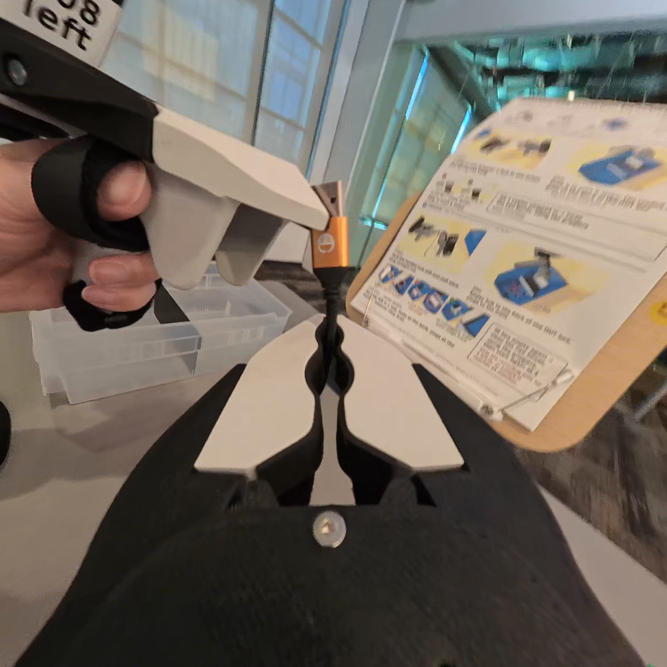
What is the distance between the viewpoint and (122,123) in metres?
0.08

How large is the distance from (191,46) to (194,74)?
156 mm

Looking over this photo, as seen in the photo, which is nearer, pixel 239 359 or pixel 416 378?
pixel 416 378

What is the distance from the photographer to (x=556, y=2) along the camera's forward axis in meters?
1.90

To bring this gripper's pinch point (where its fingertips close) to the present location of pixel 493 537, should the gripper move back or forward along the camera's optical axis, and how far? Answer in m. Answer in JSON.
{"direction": "back", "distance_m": 0.095}

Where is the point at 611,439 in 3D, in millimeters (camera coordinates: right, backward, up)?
(2212, -2223, -843)

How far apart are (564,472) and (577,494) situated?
0.456 feet

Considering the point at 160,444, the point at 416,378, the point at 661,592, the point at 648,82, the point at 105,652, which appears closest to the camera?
the point at 105,652

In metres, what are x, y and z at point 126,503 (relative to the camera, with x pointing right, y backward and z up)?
(-0.043, -0.058, -0.035)

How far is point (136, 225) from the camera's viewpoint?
0.11 m

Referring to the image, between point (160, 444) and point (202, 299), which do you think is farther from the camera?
point (202, 299)

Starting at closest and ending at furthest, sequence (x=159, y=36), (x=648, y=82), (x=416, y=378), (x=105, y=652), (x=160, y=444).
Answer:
(x=105, y=652)
(x=160, y=444)
(x=416, y=378)
(x=159, y=36)
(x=648, y=82)

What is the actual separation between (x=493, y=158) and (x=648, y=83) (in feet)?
14.05

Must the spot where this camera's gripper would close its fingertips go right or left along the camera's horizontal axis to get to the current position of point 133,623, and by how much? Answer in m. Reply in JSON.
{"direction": "left", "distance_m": 0.027}

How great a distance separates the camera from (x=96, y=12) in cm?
12.5

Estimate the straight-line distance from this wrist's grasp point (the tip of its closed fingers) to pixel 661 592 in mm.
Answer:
555

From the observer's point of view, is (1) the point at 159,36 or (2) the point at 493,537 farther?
(1) the point at 159,36

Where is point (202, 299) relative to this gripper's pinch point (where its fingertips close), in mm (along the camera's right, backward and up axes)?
(-258, -407, 60)

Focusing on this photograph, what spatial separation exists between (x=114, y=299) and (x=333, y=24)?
383.9cm

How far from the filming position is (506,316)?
33.0cm

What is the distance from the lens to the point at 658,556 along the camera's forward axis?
1334 millimetres

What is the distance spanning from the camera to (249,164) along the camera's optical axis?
87 millimetres

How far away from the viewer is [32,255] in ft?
0.40

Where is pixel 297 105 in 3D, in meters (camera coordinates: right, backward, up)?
(-0.358, -2.813, 2.289)

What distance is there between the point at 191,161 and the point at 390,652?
11.7cm

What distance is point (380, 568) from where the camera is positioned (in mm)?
45

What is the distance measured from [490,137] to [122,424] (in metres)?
0.60
